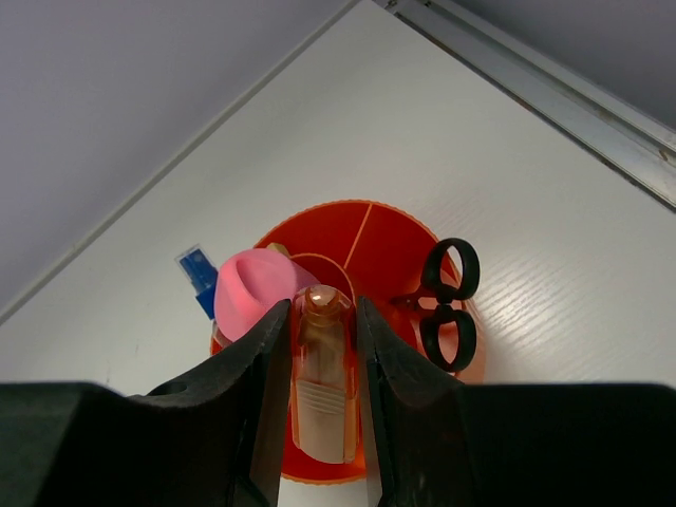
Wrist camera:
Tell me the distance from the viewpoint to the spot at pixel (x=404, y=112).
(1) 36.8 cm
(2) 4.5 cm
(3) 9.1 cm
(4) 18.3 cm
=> (1)
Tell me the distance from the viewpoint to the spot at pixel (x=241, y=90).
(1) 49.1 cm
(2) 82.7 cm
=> (1)
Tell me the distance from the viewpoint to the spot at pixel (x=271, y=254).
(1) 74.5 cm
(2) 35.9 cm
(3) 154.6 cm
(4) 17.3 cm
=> (4)
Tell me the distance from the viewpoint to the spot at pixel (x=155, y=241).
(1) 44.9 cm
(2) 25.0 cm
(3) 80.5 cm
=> (1)
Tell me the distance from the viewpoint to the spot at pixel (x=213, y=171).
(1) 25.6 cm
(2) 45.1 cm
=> (2)
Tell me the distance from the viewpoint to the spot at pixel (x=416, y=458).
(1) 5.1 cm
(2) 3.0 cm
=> (1)
